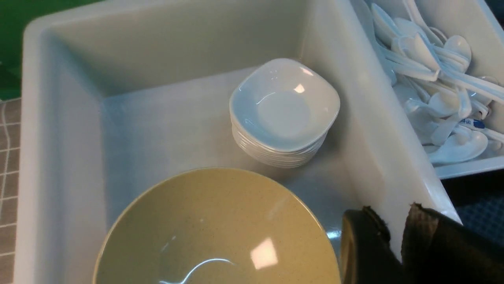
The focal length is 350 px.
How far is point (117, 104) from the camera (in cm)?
56.3
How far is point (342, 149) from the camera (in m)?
0.507
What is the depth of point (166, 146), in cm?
52.7
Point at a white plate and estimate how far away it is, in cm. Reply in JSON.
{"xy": [284, 101], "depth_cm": 47.3}
